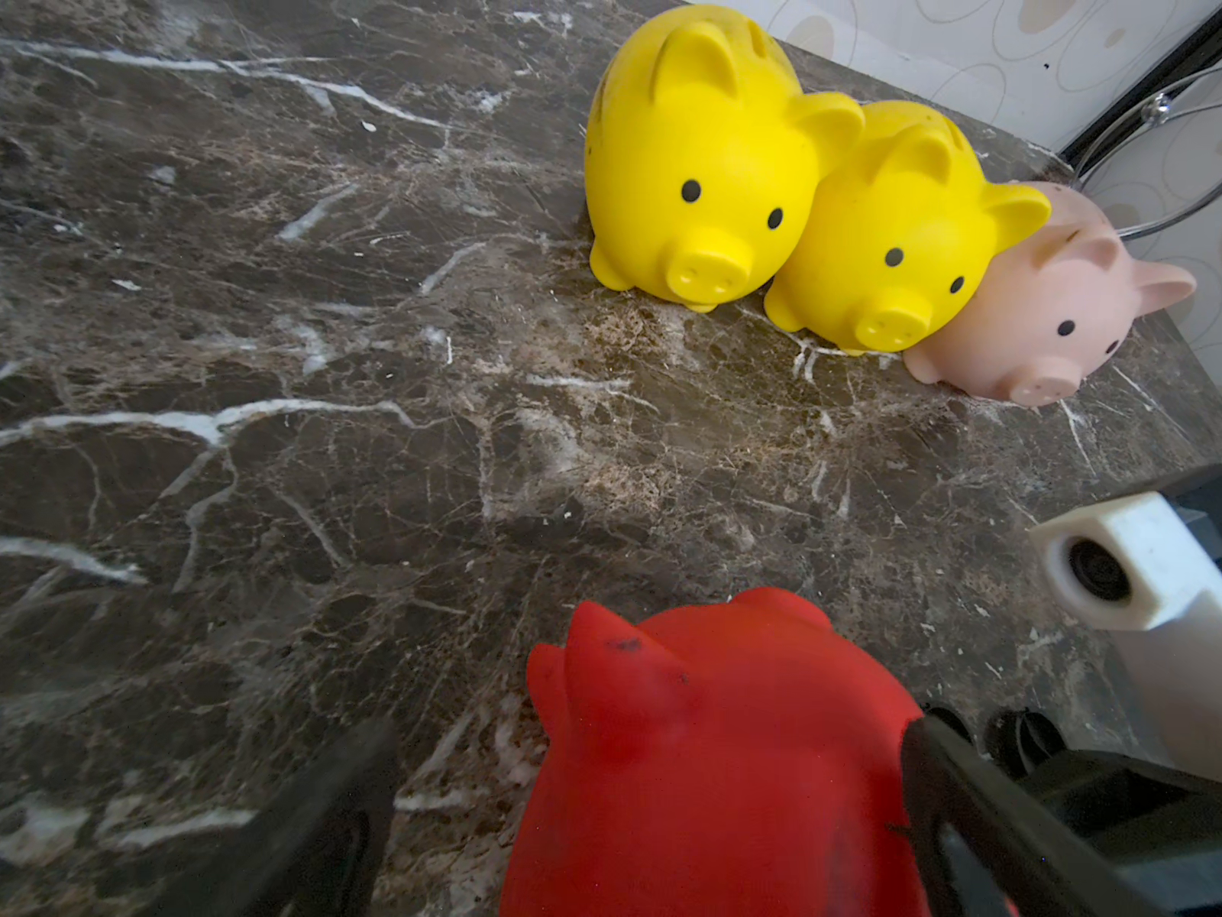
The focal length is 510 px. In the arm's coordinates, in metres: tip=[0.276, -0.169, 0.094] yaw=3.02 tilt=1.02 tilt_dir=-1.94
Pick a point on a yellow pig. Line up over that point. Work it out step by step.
Yellow pig: pixel (710, 147)
Going straight down, the gripper lands at: (544, 753)
Offset right in the image ≈ 0.023 m
Offset up in the image ≈ 0.181 m
Image right, in the arm's axes = (cos(yaw), sin(yaw)) = (cos(3.02), sin(3.02)) = (-0.993, 0.121)
Image up, in the arm's axes = (-sin(yaw), cos(yaw)) = (-0.121, -0.993)
Move = offset right × image right + offset up × image up = 0.023 × (-0.993, 0.121) + 0.181 × (-0.121, -0.993) = (-0.045, -0.177) m
New position = tip + move = (0.276, -0.169) + (-0.045, -0.177) = (0.231, -0.346) m
Length of the move = √((-0.045)² + (-0.177)²) = 0.183 m
Lined up before moving (within 0.02 m)? 0.183 ≥ 0.02, so no
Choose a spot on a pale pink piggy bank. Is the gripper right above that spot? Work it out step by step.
Pale pink piggy bank: pixel (1061, 297)
Going straight down, the gripper lands at: (544, 753)
Offset right in the image ≈ 0.216 m
Offset up in the image ≈ 0.184 m
Image right, in the arm's axes = (cos(yaw), sin(yaw)) = (cos(3.02), sin(3.02)) = (-0.993, 0.121)
Image up, in the arm's axes = (-sin(yaw), cos(yaw)) = (-0.121, -0.993)
Move = offset right × image right + offset up × image up = 0.216 × (-0.993, 0.121) + 0.184 × (-0.121, -0.993) = (-0.237, -0.157) m
New position = tip + move = (0.276, -0.169) + (-0.237, -0.157) = (0.039, -0.326) m
Length of the move = √((-0.237)² + (-0.157)²) = 0.284 m
Lined up (within 0.02 m)? 0.284 ≥ 0.02, so no
